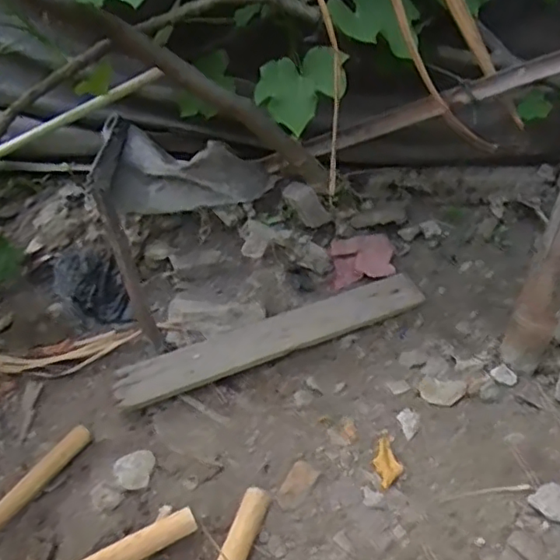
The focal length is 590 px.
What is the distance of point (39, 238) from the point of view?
1.348 m

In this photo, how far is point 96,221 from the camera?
134.6 centimetres

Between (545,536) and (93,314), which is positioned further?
(93,314)

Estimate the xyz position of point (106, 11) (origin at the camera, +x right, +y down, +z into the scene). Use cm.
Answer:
(-23.8, -37.0, 81.5)

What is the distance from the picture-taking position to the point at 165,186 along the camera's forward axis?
130.9 centimetres

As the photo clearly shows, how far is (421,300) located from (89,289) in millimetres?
694

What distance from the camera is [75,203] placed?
137.2 centimetres

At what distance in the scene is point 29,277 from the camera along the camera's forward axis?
4.344 feet

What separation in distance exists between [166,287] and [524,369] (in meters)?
0.718

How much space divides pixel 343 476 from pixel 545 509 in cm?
28.9

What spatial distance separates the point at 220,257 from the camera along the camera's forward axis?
4.163 ft

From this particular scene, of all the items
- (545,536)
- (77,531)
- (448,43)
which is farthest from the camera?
(448,43)

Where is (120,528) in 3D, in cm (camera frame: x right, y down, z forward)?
(-24.1, 37.7, 89.7)

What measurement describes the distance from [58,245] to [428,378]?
86.6cm

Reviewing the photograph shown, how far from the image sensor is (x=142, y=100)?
4.160 ft

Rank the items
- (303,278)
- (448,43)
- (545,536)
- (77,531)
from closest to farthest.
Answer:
(545,536) → (77,531) → (448,43) → (303,278)

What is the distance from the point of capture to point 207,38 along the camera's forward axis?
112.3cm

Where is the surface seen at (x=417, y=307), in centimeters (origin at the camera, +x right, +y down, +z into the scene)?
(26.2, 5.3, 113.2)

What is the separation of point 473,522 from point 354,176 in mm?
759

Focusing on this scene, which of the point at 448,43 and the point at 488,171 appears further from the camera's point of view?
the point at 488,171

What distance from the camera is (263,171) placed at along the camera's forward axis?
1337mm

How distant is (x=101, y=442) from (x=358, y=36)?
0.771 metres
